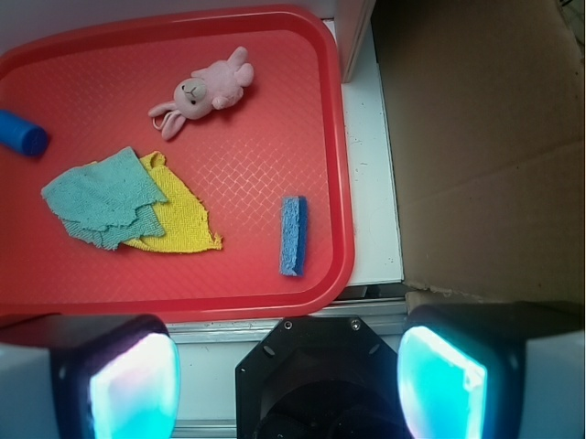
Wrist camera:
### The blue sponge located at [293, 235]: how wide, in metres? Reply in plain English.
The real width of the blue sponge located at [293, 235] is roughly 0.023 metres.

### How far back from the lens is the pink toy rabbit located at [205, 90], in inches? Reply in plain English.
Looking through the camera, the pink toy rabbit located at [205, 90] is about 10.9 inches away.

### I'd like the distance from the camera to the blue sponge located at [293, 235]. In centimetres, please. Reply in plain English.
From the viewpoint of this photo, the blue sponge located at [293, 235] is 27.6 centimetres away.

